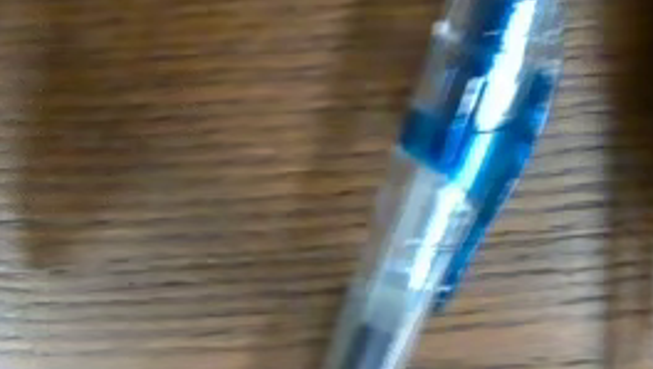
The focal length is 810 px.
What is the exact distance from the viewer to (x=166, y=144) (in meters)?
0.099

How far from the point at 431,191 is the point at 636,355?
46 millimetres

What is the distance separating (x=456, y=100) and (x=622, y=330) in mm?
48

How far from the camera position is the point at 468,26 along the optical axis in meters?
0.091

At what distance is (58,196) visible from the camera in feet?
0.331

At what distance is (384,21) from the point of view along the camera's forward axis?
9.6 cm

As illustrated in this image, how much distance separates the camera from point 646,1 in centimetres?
9.8

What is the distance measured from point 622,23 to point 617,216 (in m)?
0.026

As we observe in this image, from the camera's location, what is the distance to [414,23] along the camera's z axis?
9.6cm

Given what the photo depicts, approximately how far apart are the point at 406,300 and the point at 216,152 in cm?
3.1

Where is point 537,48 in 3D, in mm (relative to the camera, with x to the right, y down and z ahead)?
(23, -15, 94)

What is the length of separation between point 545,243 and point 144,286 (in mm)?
54

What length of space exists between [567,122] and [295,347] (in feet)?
0.155

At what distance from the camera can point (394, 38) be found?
9.7 centimetres

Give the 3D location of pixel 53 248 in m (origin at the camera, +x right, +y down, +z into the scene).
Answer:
(-0.037, 0.009, 0.104)

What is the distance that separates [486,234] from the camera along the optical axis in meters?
0.110

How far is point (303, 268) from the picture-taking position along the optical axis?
0.110 metres

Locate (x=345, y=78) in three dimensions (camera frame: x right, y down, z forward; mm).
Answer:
(2, -13, 98)
